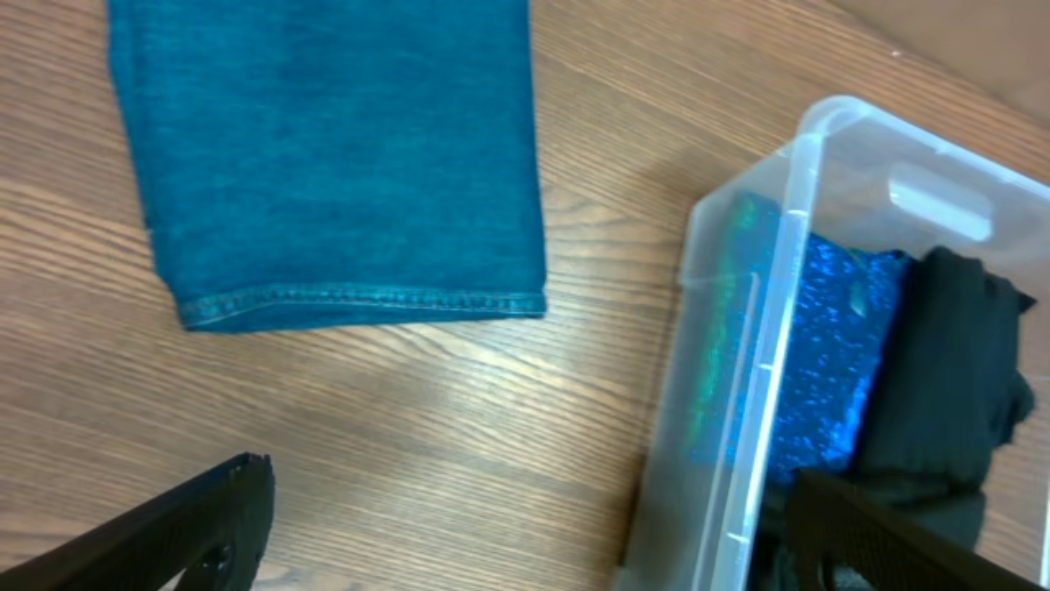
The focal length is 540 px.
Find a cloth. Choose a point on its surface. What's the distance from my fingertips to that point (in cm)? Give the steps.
Where the fingertips would meet: pixel (521, 485), depth ≈ 9.5 cm
Cloth: pixel (330, 123), depth ≈ 28.5 cm
Ahead = object depth − fingertip depth = 28.5 − 9.5 = 19.0 cm
Right of the fingertips ≈ -10.5 cm
Down from the fingertips ≈ -12.7 cm
Distance = √(ahead² + right² + down²) = √(19.0² + (-10.5)² + (-12.7)²) = 25.2 cm
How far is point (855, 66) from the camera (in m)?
0.46
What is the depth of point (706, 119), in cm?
41.7
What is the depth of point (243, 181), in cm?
27.4
